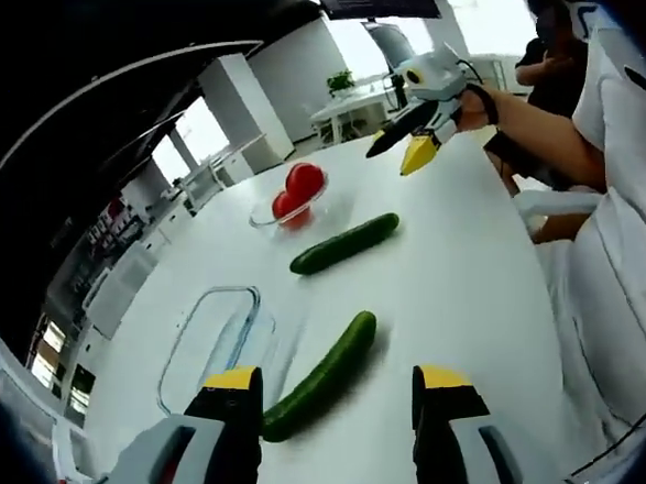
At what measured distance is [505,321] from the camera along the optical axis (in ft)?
0.506

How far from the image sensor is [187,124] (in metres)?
4.747

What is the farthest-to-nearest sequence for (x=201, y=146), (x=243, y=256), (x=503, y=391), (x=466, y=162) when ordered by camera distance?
(x=201, y=146) → (x=243, y=256) → (x=466, y=162) → (x=503, y=391)

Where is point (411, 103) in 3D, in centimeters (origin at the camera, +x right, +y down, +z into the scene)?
(13.2, -21.6, 29.6)

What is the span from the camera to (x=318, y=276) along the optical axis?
0.317 metres

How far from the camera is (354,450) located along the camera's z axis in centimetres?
13.5

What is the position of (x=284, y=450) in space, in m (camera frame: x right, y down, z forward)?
(-0.041, 0.199, 0.154)

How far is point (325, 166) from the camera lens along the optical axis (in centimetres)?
64.6

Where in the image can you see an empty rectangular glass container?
(220, 341)

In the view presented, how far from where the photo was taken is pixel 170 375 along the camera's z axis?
0.295 m

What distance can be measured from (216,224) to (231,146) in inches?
160.24

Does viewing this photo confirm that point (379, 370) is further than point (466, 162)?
No

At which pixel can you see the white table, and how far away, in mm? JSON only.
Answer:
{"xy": [461, 284], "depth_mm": 208}

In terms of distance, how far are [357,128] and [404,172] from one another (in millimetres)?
2185

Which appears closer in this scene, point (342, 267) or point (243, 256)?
point (342, 267)

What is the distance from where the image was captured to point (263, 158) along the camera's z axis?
3781 mm

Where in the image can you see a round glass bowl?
(265,212)

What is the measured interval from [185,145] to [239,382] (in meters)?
6.878

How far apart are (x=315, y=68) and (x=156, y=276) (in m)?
4.412

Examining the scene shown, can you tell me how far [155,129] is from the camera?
449.3 cm
